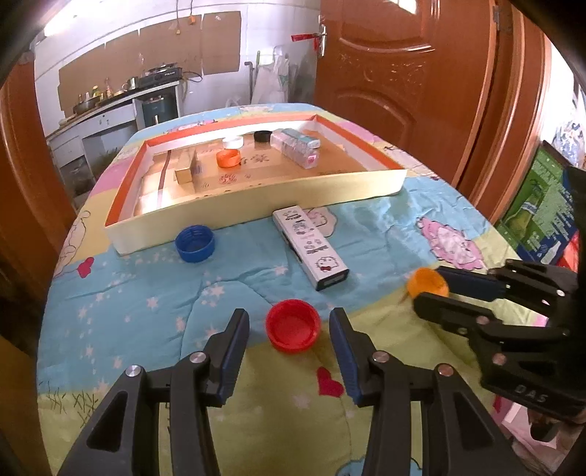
Operator: Could you work out how the red cap @ <293, 324> must move to reach the orange cap @ <426, 280>, in terms of the camera's left/right, up/down and forward/back?
1) right by 9 cm, then up by 2 cm, then forward by 1 cm
2) left by 9 cm, then down by 2 cm, then forward by 1 cm
3) right by 9 cm, then down by 2 cm, then forward by 1 cm
4) left by 9 cm, then up by 2 cm, then forward by 1 cm
Robot: 1
Operator: From this view, does the red cap @ <293, 324> appear narrower than 2 cm?
1) Yes
2) No
Robot: 2
